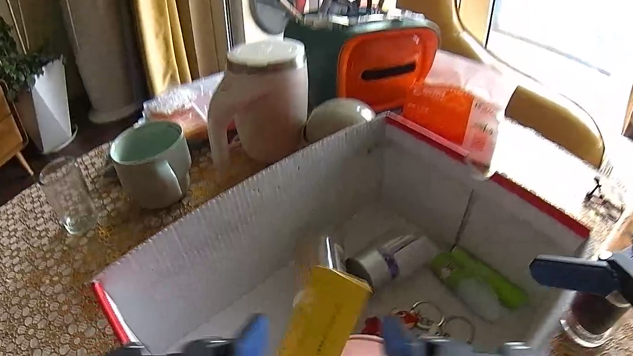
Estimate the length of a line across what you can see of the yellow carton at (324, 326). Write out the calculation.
Real size ≈ 3.8 cm
Edges: (292, 311), (348, 338)
Size in pixels = √((348 − 292)² + (338 − 311)²) = 62 px
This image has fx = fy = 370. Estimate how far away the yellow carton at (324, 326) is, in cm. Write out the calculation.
Depth = focal length × real size / size in pixels = 370 × 3.8 / 62 = 22.7 cm
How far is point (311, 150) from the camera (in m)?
0.274
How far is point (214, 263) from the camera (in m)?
0.260
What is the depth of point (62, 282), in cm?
31.2
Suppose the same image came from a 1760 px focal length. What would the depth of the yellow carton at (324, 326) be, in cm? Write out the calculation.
Depth = focal length × real size / size in pixels = 1760 × 3.8 / 62 = 107.9 cm
